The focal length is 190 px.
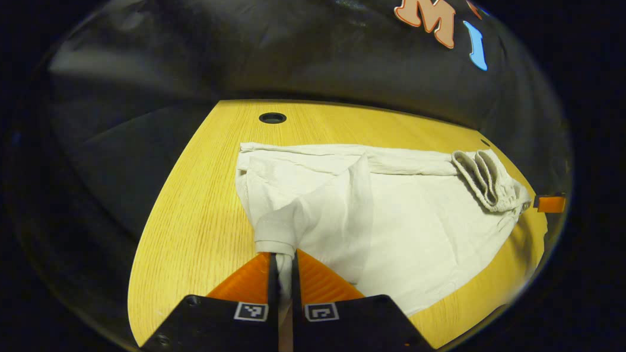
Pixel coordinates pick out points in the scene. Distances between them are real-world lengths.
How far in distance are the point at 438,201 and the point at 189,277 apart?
30.0 centimetres

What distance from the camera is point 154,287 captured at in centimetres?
8.9

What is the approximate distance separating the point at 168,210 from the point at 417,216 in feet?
0.912

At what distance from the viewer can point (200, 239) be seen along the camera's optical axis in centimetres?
14.1

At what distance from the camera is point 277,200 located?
0.184 m

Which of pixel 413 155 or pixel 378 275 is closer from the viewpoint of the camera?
pixel 378 275

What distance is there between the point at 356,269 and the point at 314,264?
0.049 meters

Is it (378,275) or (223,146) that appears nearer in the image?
(378,275)

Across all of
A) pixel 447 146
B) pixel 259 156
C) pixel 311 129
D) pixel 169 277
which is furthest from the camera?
pixel 447 146

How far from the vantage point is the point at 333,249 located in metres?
0.152

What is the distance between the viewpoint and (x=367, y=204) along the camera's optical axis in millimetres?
195

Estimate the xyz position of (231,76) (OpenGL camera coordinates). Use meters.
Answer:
(-0.170, 0.251, -0.335)

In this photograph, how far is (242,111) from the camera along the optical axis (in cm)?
36.8

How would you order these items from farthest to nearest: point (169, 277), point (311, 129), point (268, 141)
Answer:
point (311, 129), point (268, 141), point (169, 277)

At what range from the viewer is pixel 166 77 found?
0.844 ft

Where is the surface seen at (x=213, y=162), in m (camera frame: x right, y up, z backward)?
(-0.132, 0.020, -0.230)

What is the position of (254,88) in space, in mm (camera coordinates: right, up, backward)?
(-130, 233, -382)

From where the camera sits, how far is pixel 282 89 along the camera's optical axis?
15.64 inches

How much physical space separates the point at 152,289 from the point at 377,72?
0.593 meters

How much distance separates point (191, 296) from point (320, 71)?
0.467m

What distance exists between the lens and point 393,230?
0.582ft

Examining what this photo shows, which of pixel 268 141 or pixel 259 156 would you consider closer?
pixel 259 156

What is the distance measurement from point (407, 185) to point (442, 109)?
55.9 centimetres
